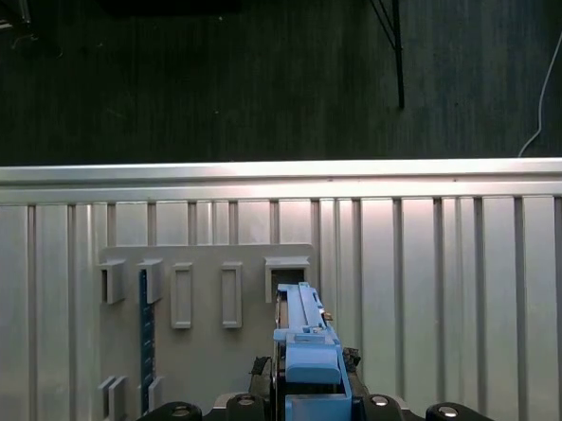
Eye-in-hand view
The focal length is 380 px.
What is the depth value of the disk seen at column 304, row 341? No need to be exact. Tell me briefly.
Answer: That's 0.14 m.
From this vantage point, how far off is pixel column 173, row 69? No need to be exact. Tell me briefly.
Answer: Estimated at 1.19 m.
Which is closer to the camera if you compare pixel column 66, row 258 and pixel column 548, row 128? Tell me briefly.
Answer: Pixel column 66, row 258 is nearer.
Depth estimate for pixel column 429, row 83, please. No need to be exact. Tell me briefly.
Answer: The depth is 1.20 m.
Depth of pixel column 255, row 289 from the viewer? No need to be exact. Tell me briefly.
Answer: Estimated at 0.35 m.
distance the disk seen at column 304, row 341 and pixel column 173, row 69
No need to be exact. Tell me briefly.
Answer: Around 1.21 m, point to point.
Say the depth of pixel column 51, row 86. No need to be exact. Tell me briefly.
Answer: That's 1.19 m.
Tell me how far into the scene pixel column 166, row 151 sits, measured from the camera. No need to be exact. Tell me briefly.
Answer: Close to 1.19 m.
